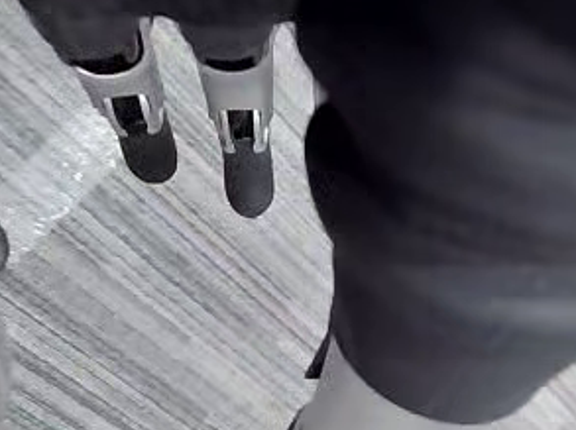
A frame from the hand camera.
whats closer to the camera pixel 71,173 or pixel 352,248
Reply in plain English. In this photo, of pixel 71,173 and pixel 352,248, the one closer to the camera is pixel 352,248.
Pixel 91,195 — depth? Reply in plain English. The depth of pixel 91,195 is 0.577 metres.
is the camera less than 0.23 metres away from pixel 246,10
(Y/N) Y
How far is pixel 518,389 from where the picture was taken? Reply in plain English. The z-distance from the camera to pixel 518,389 is 0.093 metres.
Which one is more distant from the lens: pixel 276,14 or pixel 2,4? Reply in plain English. Between pixel 2,4 and pixel 276,14, the one that lies farther from the camera is pixel 2,4.
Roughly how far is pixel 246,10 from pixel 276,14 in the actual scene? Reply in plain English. Between pixel 246,10 and pixel 276,14, the distance is 0.008 metres.
